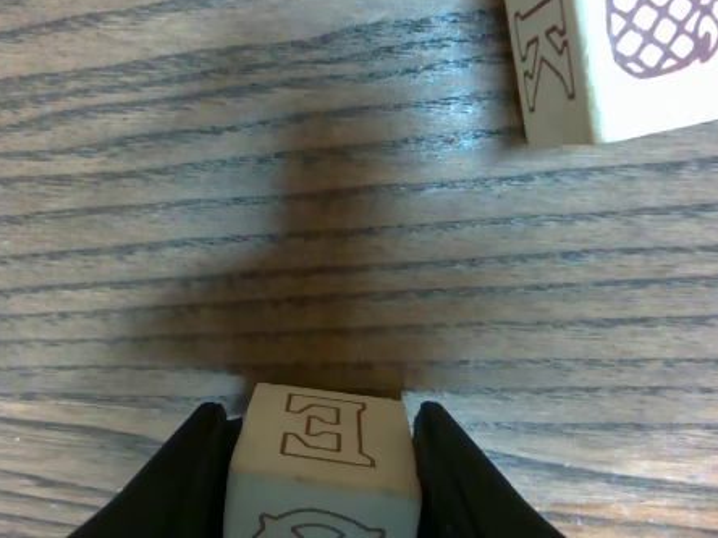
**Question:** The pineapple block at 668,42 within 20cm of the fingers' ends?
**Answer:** yep

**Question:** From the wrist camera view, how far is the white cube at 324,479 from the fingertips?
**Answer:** My estimate: 1.9cm.

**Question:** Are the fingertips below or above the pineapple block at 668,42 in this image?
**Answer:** In the image, the fingertips are below the pineapple block at 668,42.

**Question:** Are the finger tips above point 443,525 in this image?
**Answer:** Yep.

